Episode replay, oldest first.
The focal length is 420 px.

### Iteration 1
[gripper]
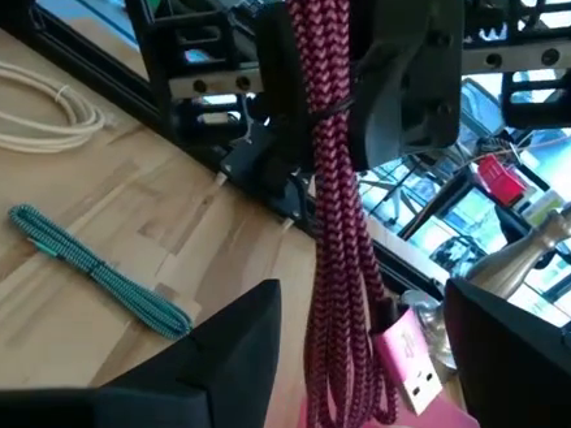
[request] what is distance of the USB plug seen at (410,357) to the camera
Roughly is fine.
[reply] Close to 11 centimeters.

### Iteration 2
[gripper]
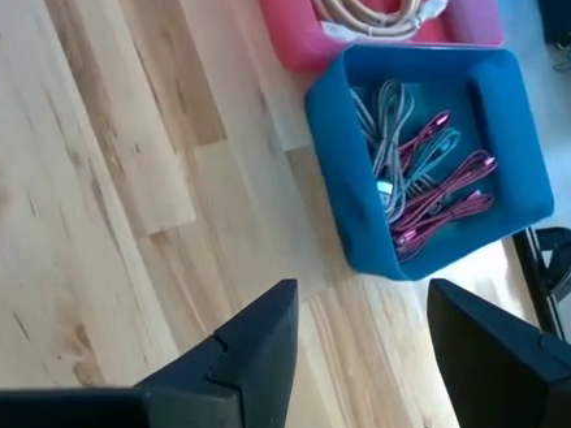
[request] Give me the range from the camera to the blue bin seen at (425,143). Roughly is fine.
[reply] Somewhere near 41 centimeters.
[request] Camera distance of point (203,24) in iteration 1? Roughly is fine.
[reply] It's roughly 18 centimeters from the lens.
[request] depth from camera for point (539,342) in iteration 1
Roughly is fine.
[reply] 7 centimeters or so.
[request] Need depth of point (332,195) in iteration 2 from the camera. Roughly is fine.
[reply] Estimated at 36 centimeters.
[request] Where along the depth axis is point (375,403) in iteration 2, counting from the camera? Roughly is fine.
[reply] Somewhere near 36 centimeters.
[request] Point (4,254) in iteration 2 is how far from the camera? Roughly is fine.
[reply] It's 25 centimeters away.
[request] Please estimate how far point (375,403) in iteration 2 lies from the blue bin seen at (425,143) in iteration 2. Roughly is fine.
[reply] I get 25 centimeters.
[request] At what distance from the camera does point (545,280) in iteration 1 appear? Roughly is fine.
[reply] 359 centimeters from the camera.
